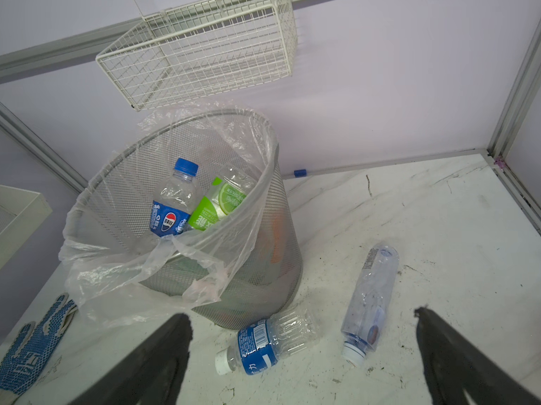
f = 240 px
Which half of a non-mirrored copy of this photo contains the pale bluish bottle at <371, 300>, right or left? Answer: Right.
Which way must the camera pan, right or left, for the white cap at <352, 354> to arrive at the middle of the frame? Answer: Right.
